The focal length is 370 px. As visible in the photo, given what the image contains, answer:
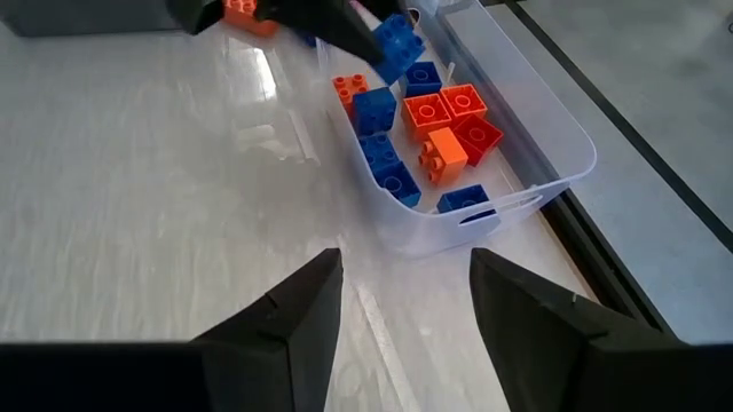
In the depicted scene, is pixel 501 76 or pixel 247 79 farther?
pixel 247 79

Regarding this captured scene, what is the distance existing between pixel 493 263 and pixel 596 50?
2261mm

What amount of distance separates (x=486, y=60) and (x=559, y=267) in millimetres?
180

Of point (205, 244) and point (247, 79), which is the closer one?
point (205, 244)

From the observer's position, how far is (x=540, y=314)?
0.228 ft

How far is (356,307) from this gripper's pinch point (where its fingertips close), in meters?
0.152

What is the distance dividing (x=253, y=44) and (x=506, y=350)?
0.386 meters

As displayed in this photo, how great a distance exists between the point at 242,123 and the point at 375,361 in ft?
0.735

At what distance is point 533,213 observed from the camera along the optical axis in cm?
29.8

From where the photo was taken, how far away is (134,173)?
29.1 cm

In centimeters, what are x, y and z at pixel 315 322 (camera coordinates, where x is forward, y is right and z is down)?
(7.4, -1.0, 2.3)

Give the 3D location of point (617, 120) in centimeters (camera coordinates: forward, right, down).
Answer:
(162.4, 111.5, -37.6)

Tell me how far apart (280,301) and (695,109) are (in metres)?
2.292

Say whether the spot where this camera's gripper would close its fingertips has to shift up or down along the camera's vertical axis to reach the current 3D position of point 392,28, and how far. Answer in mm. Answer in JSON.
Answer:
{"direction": "up", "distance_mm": 130}

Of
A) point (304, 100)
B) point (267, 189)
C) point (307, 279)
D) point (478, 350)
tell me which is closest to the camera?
point (307, 279)

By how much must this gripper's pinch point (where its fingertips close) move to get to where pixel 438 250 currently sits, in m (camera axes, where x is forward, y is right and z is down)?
(0.163, 0.043, 0.013)

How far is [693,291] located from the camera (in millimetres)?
1236

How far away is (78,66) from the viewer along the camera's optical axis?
1.134 feet

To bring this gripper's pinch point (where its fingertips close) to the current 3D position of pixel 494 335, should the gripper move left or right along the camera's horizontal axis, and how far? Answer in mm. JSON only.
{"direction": "right", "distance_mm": 21}

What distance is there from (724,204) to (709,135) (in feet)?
1.229

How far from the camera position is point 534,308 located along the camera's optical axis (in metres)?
0.071

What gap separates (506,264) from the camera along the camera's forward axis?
0.092m

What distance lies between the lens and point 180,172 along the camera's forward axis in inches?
11.63

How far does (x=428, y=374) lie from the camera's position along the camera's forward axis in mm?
234

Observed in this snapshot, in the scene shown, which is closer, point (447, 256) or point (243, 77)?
point (447, 256)

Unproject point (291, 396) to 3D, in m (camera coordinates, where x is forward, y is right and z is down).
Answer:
(0.061, -0.012, 0.031)

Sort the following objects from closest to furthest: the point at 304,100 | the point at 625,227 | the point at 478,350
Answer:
the point at 478,350 < the point at 304,100 < the point at 625,227
